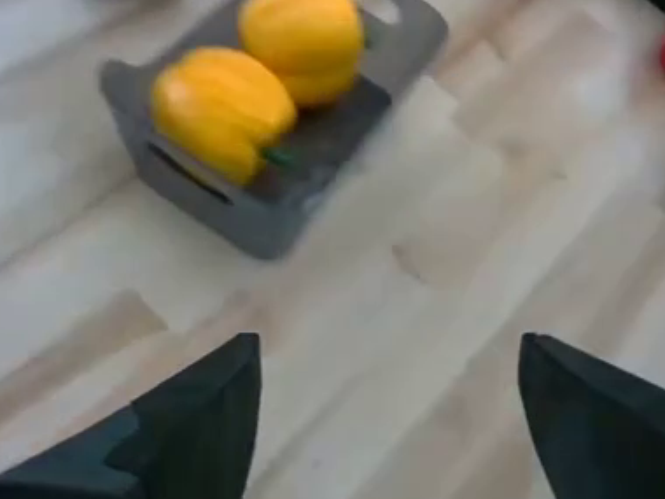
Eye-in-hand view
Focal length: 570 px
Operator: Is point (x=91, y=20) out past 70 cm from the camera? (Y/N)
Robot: N
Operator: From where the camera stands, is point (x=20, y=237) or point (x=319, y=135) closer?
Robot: It looks like point (x=20, y=237) is nearer.
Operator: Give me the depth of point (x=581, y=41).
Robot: Roughly 53 cm.
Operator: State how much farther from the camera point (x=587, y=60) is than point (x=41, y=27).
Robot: 11 cm, approximately.
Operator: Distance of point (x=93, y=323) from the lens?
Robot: The camera is 33 cm from point (x=93, y=323).
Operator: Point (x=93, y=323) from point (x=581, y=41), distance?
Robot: I get 48 cm.
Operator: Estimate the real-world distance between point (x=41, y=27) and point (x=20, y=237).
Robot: Somewhere around 16 cm.
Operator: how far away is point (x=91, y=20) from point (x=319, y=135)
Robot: About 19 cm, straight-line.
